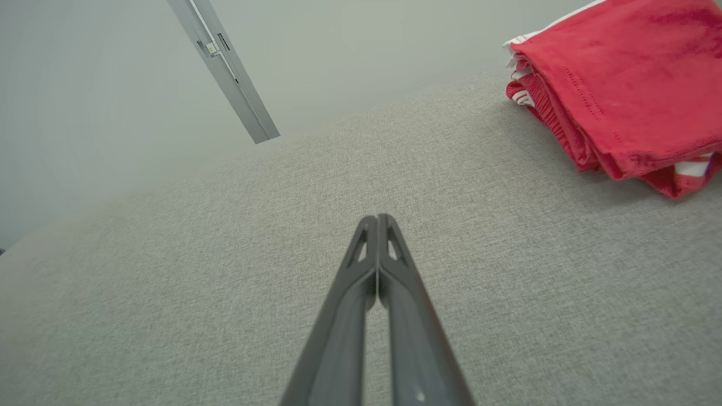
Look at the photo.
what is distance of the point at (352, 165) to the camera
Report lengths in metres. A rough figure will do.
Its depth is about 0.30 m.
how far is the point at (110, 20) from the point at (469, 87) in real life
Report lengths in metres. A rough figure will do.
~0.73 m
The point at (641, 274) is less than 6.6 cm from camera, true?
No.
